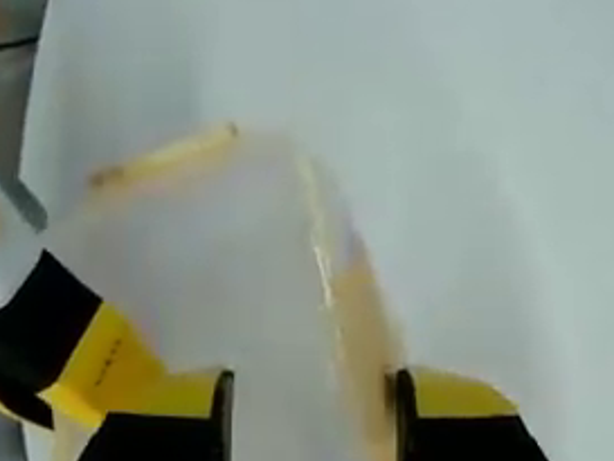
Query: Quick one: depth of pixel x=585, y=181?
Result: It's roughly 0.183 metres from the lens.
Query: the glossy white table @ x=579, y=68 or pixel x=84, y=351 nearer to camera
Result: Looks like pixel x=84, y=351.
Query: At what distance from the camera does pixel x=606, y=84 appear?
Result: About 0.189 metres from the camera.
Query: I'm checking: pixel x=408, y=129 further than 0.4 metres from the camera?
Result: no
Query: Find the real distance, not the image one, between pixel x=5, y=360 and the glossy white table @ x=579, y=68.
Result: It comes to 0.249 metres.
